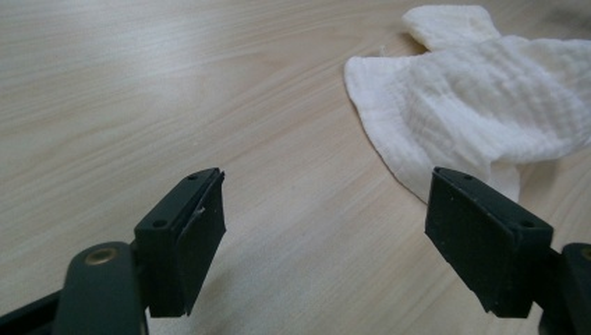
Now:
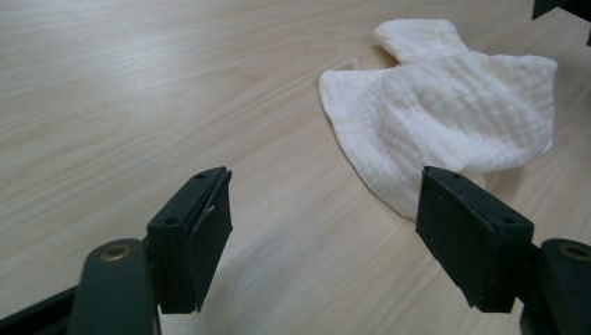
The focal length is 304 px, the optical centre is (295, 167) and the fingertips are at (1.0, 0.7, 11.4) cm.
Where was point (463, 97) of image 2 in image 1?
[500, 83]
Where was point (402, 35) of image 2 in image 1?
[431, 22]
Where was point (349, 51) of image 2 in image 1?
[376, 38]
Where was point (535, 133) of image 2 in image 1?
[580, 122]
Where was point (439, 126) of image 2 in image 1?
[473, 114]
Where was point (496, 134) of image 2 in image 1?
[536, 123]
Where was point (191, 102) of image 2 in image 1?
[216, 86]
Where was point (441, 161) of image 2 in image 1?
[475, 149]
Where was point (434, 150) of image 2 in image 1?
[468, 138]
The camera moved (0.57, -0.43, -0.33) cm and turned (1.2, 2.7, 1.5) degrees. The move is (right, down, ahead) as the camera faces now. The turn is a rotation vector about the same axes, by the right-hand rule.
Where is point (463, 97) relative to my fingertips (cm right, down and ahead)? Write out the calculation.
Match in image 1: (500, 83)
Lens distortion: small
Corrected for the turn = (500, 83) rotated by (-1.2, -2.7, -1.5) degrees = (477, 87)
Parallax in x = 477 − 463 = 14 px
Pixels from centre = 477 − 295 = 182 px
Depth = (focal length × move right − pixels from centre × move ahead) ÷ parallax = (304 × 0.57 − 182 × (-0.33)) ÷ 14 = (173.28 − (-60.06)) ÷ 14 = 233.34 ÷ 14 = 16.7 cm
Right of the camera = (x − centre x) × depth ÷ focal length = (463 − 295) × 16.7 ÷ 304 = 9.2 cm
Down from the camera = (y − centre y) × depth ÷ focal length = (97 − 167) × 16.7 ÷ 304 = -3.8 cm
From the fingertips = (right, down, depth) − fingertips = (9.2, -3.8, 16.7) − (1.0, 0.7, 11.4) = (8.2, -4.5, 5.3) cm
Would the fingertips close on that exact spot? no
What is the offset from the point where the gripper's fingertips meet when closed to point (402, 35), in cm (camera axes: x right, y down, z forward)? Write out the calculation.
Match in image 1: (431, 22)
Lens distortion: small
Corrected for the turn = (431, 22) rotated by (-1.2, -2.7, -1.5) degrees = (409, 29)
Parallax in x = 409 − 402 = 7 px, too small to triangulate
Depth by eye ≈ 25.4 cm
Right of the camera = (x − centre x) × depth ÷ focal length = (402 − 295) × 25.4 ÷ 304 = 8.9 cm
Down from the camera = (y − centre y) × depth ÷ focal length = (35 − 167) × 25.4 ÷ 304 = -11.0 cm
From the fingertips = (right, down, depth) − fingertips = (8.9, -11.0, 25.4) − (1.0, 0.7, 11.4) = (7.9, -11.7, 14.0) cm
Would the fingertips close on that exact spot? no
